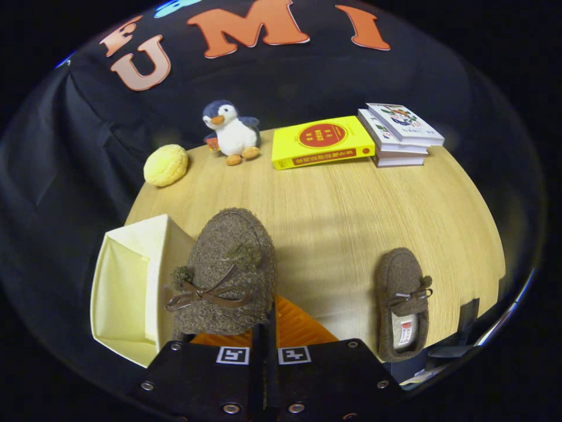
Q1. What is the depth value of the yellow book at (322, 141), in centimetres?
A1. 46.7 centimetres

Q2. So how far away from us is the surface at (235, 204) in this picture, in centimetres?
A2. 46.1 centimetres

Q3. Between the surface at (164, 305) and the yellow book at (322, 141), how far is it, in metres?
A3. 0.514 metres

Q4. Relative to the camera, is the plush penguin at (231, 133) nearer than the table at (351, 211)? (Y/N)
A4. N

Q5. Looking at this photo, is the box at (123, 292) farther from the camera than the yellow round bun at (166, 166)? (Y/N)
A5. N

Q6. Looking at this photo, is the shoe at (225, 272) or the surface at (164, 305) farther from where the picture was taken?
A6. the surface at (164, 305)

